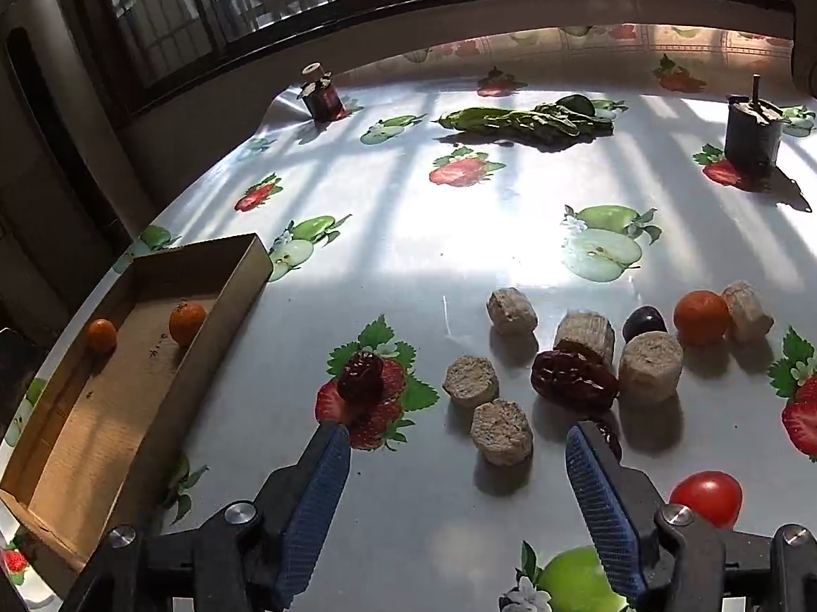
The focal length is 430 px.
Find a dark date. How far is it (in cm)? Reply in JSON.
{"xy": [574, 379], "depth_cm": 19.6}
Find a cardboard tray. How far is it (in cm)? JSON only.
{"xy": [119, 449], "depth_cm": 24.0}
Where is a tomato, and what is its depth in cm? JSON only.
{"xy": [710, 494], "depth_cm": 13.9}
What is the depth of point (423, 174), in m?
0.413
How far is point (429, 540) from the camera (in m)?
0.177
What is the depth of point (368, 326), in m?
0.280
